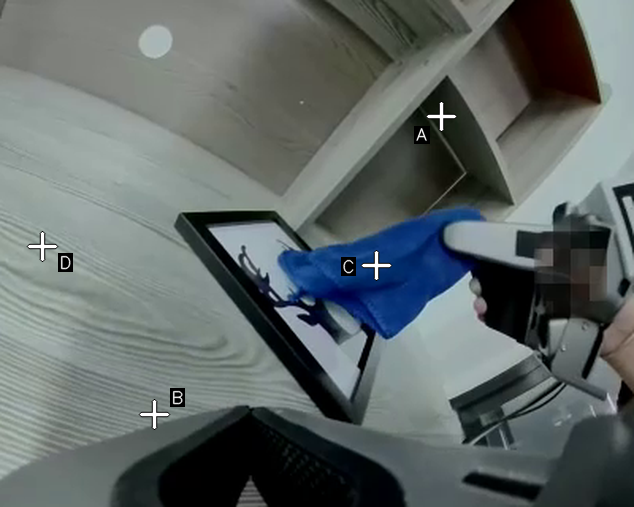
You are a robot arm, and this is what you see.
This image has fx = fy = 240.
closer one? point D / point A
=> Point D.
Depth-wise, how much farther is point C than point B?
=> 12.5 centimetres.
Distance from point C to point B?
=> 17.9 centimetres.
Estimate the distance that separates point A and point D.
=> 54.1 centimetres.
